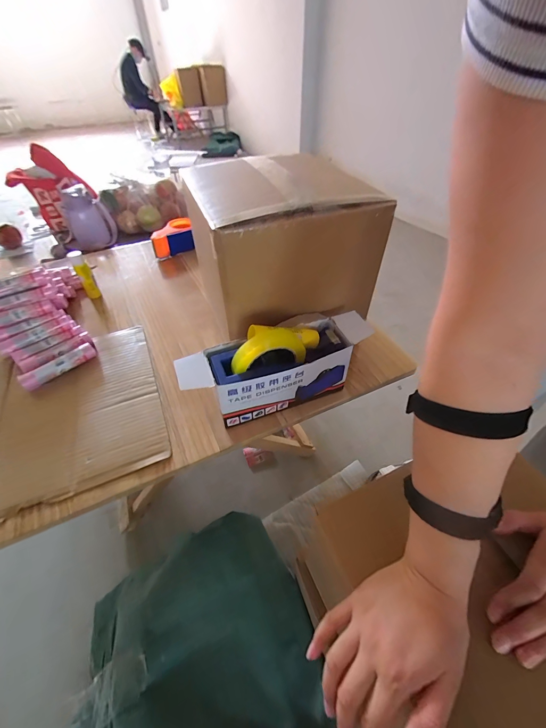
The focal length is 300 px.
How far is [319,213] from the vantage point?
396 mm

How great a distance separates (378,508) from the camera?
1.160ft

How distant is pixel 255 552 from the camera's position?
1.915 ft

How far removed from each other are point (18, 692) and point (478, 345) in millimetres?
1145

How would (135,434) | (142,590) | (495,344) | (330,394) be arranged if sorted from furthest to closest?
(142,590) → (330,394) → (135,434) → (495,344)

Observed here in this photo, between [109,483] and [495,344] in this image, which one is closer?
[495,344]

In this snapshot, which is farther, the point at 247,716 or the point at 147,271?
the point at 147,271

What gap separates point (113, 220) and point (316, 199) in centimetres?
92.5

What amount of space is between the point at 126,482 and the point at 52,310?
1.299 ft

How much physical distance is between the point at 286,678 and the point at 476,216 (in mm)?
717

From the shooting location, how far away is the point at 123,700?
46.1cm

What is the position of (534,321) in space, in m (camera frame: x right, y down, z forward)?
(0.158, -0.026, 0.182)

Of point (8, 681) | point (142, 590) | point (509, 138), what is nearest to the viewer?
point (509, 138)

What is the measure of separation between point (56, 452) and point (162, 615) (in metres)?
0.337

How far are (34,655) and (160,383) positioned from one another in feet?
2.617

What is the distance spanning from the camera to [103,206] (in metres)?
1.012

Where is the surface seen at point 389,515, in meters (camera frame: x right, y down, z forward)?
(0.133, 0.174, 0.346)

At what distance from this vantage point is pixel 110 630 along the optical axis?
0.571m

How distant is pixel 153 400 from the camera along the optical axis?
19.73 inches

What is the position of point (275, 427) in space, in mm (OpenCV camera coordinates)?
(5, 99, 475)

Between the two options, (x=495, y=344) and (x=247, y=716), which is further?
(x=247, y=716)

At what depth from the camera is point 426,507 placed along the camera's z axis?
0.931 ft

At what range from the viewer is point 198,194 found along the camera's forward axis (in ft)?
1.470
